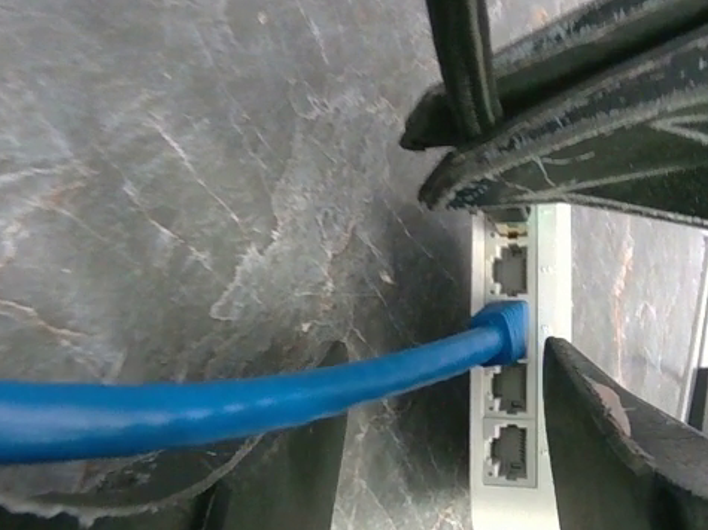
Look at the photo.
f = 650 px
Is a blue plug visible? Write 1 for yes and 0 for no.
1

